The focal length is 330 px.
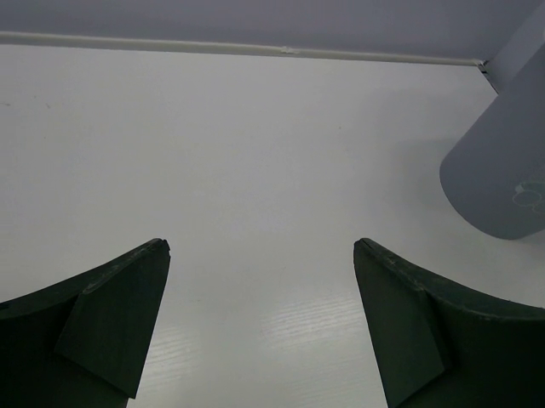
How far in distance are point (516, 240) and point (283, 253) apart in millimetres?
404

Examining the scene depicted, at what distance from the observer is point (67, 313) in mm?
78

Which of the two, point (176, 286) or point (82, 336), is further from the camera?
point (176, 286)

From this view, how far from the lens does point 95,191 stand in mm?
431

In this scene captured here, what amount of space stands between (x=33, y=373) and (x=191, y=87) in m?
0.562

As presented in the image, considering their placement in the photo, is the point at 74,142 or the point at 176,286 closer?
the point at 176,286

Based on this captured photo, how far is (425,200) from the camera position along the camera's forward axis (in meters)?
0.550

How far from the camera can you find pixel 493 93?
30.35 inches

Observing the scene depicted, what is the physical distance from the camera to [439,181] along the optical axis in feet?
1.902

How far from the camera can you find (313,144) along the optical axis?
0.559 metres

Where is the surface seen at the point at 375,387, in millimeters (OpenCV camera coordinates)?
(116, 207, 384)

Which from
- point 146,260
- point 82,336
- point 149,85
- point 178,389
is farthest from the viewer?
point 149,85

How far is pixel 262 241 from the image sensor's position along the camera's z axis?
0.446 m

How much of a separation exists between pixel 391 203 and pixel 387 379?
17.66 inches

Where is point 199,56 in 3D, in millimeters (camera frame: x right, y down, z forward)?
(-139, -282, 612)

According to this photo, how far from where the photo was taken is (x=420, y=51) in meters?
0.784

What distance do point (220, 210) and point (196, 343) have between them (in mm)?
173
